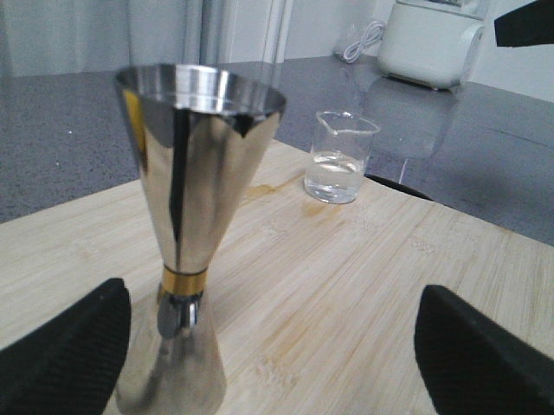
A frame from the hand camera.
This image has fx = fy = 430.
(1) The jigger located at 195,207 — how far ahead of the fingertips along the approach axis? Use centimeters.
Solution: 1.1
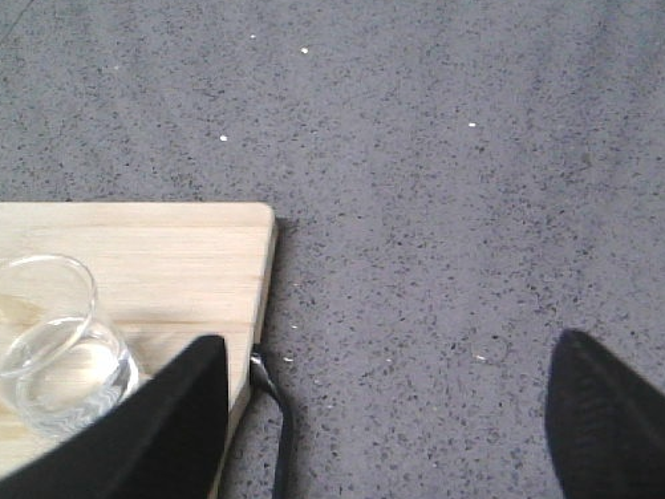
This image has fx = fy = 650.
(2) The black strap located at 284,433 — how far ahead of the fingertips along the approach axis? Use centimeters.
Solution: 11.2
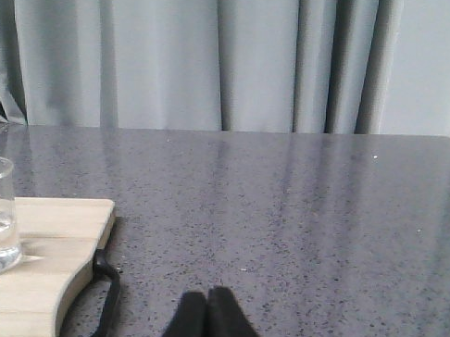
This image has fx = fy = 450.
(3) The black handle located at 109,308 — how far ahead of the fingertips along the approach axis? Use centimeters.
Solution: 11.6
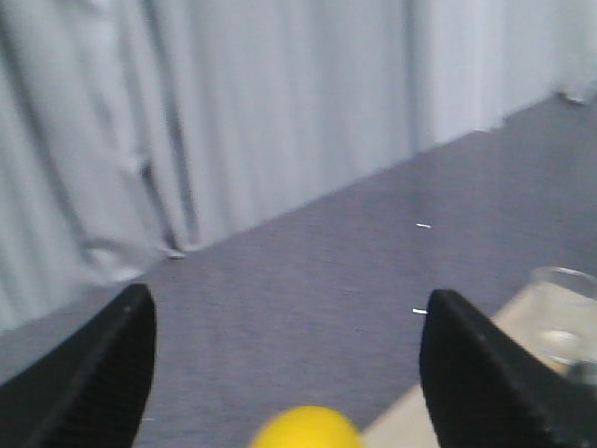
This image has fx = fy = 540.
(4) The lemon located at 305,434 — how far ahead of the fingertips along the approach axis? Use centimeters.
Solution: 13.9
